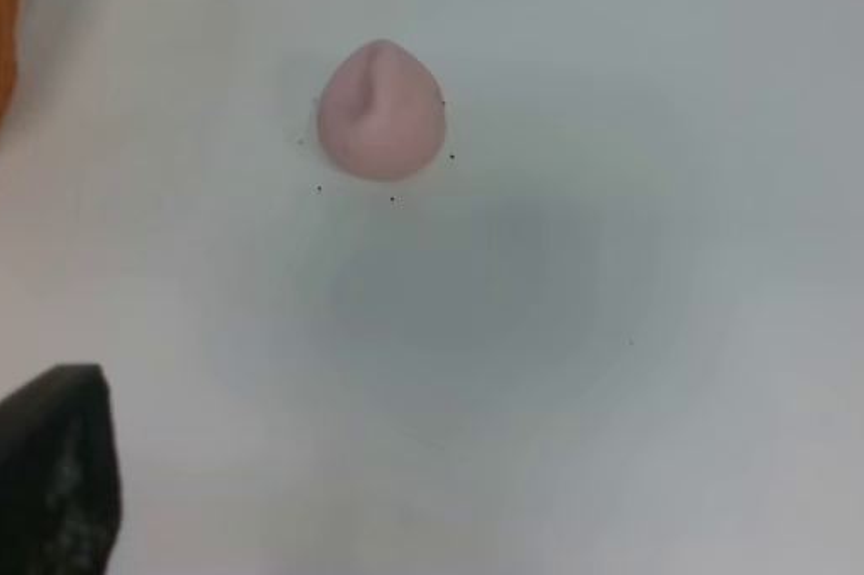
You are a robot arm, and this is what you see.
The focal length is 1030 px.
Can I get the width of the peach? 6.3 cm
